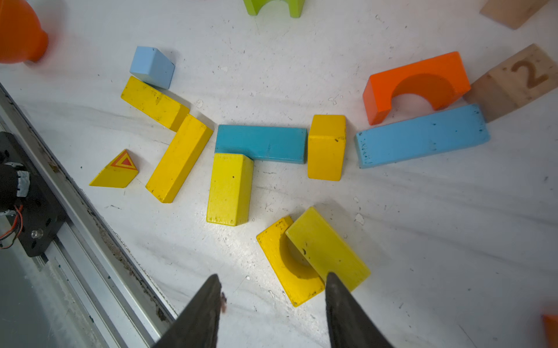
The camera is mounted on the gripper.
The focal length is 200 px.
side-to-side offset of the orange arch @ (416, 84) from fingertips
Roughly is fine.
From here, 11 cm right.
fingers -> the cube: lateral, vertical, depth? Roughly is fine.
I'd say 4 cm right, 3 cm up and 9 cm forward.
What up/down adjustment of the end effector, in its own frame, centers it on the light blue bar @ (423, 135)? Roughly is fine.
The up/down offset of the light blue bar @ (423, 135) from the tool axis, in the gripper frame, is 4 cm up.
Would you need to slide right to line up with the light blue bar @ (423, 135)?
yep
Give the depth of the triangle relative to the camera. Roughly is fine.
That's 22 cm.
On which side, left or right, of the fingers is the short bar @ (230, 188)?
Left, as far as I can tell.
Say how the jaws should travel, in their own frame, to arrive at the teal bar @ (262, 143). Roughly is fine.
Measured from the fingertips in the gripper frame, the teal bar @ (262, 143) lies 1 cm left, 3 cm up and 11 cm forward.
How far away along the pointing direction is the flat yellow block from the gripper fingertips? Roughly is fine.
5 cm or so.
